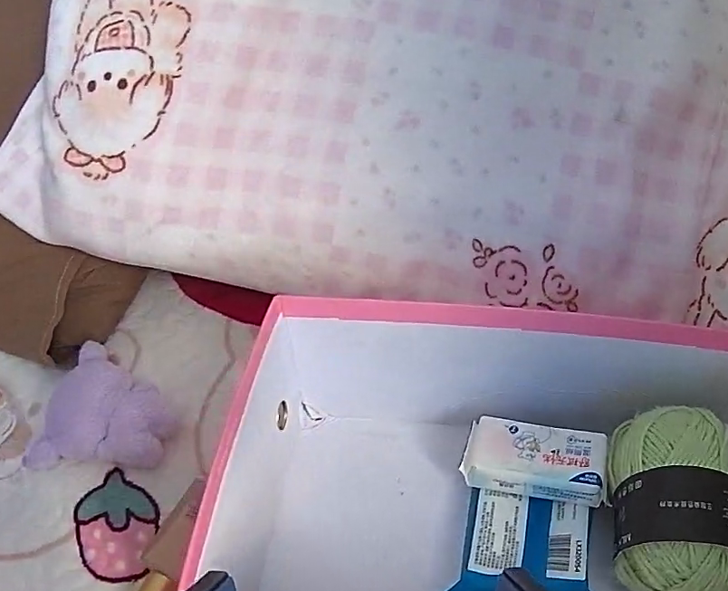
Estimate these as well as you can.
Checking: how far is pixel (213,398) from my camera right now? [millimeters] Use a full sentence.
The z-distance from the camera to pixel (213,398) is 457 millimeters.
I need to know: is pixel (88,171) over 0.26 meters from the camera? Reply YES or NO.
YES
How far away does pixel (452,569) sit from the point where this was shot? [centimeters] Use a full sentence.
In camera coordinates, pixel (452,569) has a depth of 35.5 centimeters.
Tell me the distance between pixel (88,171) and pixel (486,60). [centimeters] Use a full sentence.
Going straight from pixel (88,171) to pixel (486,60) covers 27.6 centimeters.
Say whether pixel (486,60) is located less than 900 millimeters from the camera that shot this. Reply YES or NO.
YES
